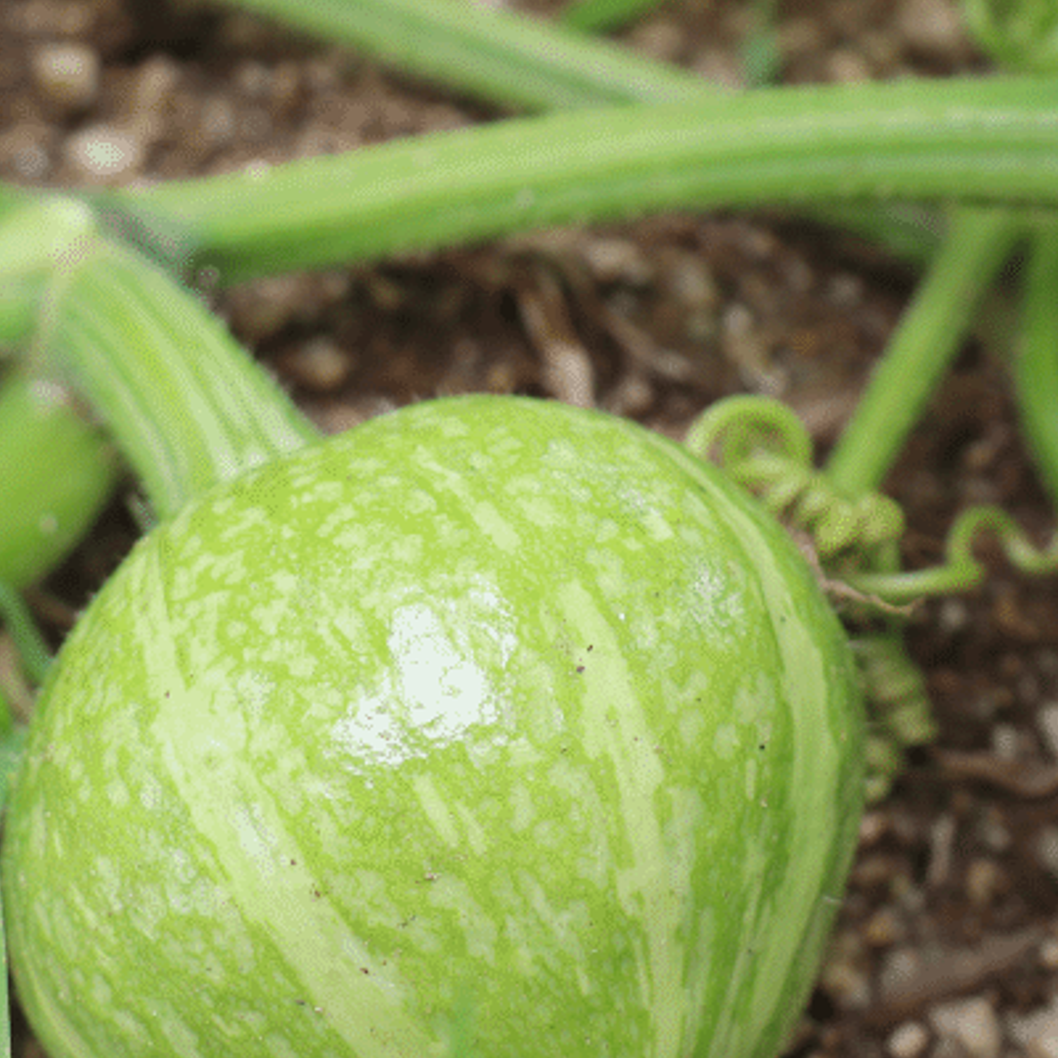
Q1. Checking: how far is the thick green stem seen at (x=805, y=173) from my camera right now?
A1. 10.7 inches

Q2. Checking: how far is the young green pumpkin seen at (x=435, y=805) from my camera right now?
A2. 7.6 inches

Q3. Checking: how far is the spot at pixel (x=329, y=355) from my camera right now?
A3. 12.5 inches

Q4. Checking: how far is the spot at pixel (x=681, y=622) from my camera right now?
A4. 8.0 inches

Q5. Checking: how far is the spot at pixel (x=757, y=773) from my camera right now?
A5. 8.0 inches

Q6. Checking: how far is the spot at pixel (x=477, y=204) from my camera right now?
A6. 11.0 inches

